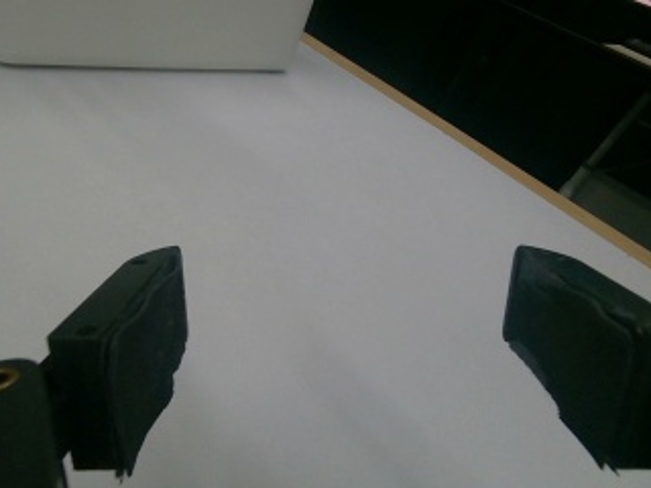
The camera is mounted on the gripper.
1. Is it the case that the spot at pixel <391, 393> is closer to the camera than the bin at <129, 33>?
Yep.
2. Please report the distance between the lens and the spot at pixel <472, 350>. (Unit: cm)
23 centimeters.
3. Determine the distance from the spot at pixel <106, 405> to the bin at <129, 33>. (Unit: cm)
33 centimeters.
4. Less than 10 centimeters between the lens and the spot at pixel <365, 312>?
Nope.
